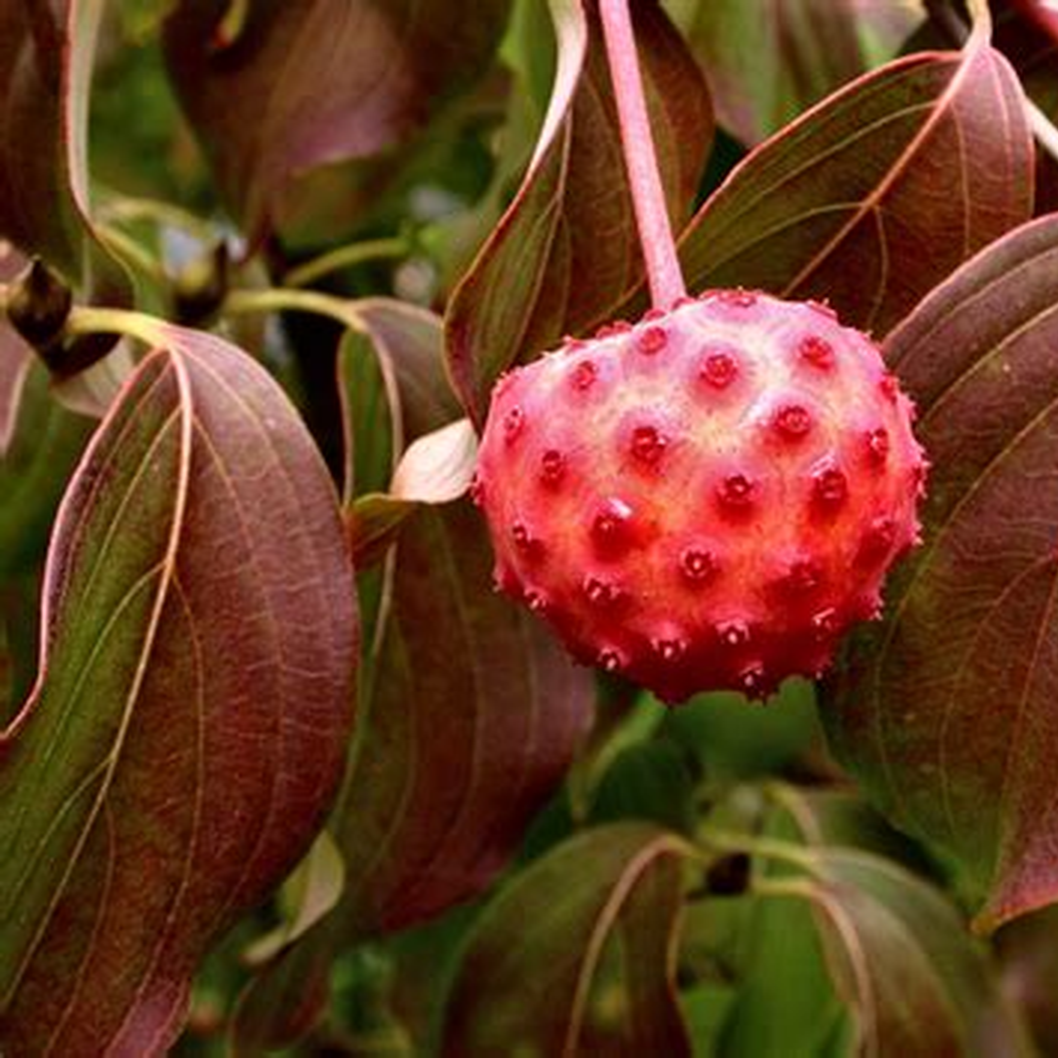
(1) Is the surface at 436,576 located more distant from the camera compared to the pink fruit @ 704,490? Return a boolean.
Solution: true
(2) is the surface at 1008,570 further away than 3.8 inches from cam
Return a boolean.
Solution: true
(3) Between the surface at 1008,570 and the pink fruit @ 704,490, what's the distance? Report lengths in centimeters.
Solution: About 3.7 centimeters, straight-line.
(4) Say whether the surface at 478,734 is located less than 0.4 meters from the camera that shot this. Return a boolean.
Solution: true
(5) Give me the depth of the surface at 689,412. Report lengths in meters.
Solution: The depth is 0.203 meters.
